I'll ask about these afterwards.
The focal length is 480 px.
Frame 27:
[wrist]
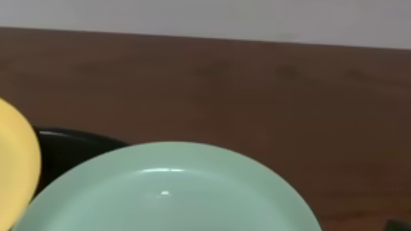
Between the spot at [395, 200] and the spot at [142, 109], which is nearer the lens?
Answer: spot at [395, 200]
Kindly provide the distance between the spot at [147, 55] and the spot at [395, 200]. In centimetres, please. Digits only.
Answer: 31.4
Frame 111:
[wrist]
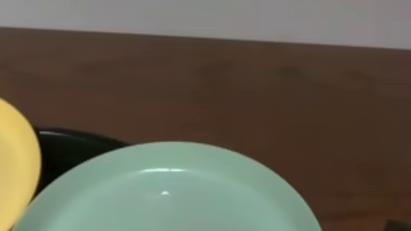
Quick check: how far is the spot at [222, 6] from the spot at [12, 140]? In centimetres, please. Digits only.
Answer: 34.2
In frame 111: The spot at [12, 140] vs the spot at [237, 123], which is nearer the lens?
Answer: spot at [12, 140]
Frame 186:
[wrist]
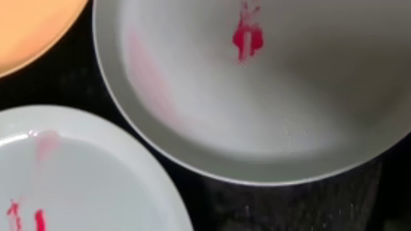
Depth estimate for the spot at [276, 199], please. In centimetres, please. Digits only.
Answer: 25.8
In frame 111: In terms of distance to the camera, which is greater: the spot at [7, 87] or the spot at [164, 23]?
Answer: spot at [164, 23]
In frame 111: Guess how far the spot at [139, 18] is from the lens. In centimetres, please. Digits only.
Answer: 60.7
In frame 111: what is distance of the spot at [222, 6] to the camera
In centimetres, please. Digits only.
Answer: 60.5
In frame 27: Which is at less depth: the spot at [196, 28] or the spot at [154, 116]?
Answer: spot at [154, 116]
